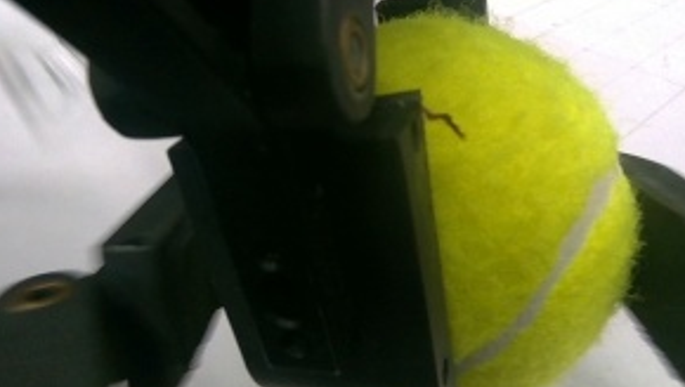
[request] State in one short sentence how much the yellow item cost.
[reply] The photo can't show how much it cost.
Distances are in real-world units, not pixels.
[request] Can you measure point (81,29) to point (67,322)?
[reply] 1.5 inches
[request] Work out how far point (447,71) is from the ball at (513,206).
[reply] 0.6 inches
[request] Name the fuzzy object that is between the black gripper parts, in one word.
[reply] Ball
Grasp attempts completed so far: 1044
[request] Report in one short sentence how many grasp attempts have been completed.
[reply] So far, 1044 grasp attempts have been completed.
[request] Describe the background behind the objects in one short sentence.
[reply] The background is a plain whitish surface with faint lines at the upper right.
